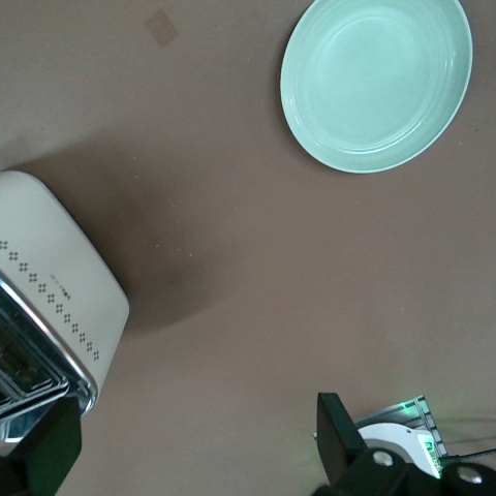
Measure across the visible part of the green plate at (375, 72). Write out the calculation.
Physical span ~ 19.9 cm
Edges: (281, 86), (466, 86)
Apparent span = 466 - 281 = 185 px
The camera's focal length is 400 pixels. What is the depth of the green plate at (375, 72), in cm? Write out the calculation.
Depth = focal length * physical span / apparent span = 400 * 19.9 / 185 = 43.0 cm
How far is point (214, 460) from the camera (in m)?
0.72
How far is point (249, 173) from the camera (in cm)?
48.6
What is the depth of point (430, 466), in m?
0.65
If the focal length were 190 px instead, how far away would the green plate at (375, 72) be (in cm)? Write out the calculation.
Depth = focal length * physical span / apparent span = 190 * 19.9 / 185 = 20.4 cm
